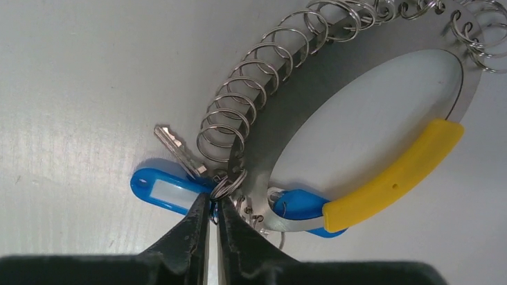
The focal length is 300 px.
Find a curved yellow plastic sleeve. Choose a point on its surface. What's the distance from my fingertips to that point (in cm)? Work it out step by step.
Where the fingertips would meet: at (212, 199), depth ~ 14.9 cm
Curved yellow plastic sleeve: at (359, 205), depth ~ 15.9 cm
Ahead = object depth - fingertip depth = 15.9 - 14.9 = 1.0 cm
Right of the fingertips ~ 7.9 cm
Down from the fingertips ~ 0.5 cm
Straight-line distance = sqrt(ahead**2 + right**2 + down**2) = sqrt(1.0**2 + 7.9**2 + 0.5**2) = 8.0 cm
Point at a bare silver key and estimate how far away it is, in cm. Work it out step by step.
Pixel: (194, 167)
Opposite edges: (155, 127), (205, 177)
Size in pixels = sqrt((205 - 155)**2 + (177 - 127)**2) = 71 px
True size ~ 3.4 cm
Distance from the camera = focal length * true size / size in pixels = 300 * 3.4 / 71 = 14.4 cm
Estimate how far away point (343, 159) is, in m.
0.154
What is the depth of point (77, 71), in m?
0.127
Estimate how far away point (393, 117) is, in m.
0.146
